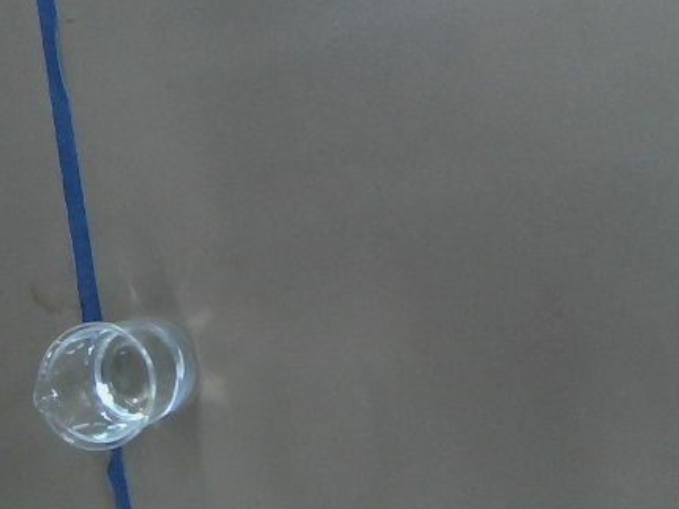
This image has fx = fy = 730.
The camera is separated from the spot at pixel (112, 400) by 13.2 inches.
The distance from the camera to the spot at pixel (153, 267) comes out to 13.7 inches.
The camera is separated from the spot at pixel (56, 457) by 13.9 inches.
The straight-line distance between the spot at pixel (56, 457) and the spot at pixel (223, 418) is 3.4 inches.
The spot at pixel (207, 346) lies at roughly 13.5 inches from the camera.
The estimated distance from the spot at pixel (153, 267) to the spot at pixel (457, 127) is 6.2 inches.
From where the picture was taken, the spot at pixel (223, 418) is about 13.5 inches away.
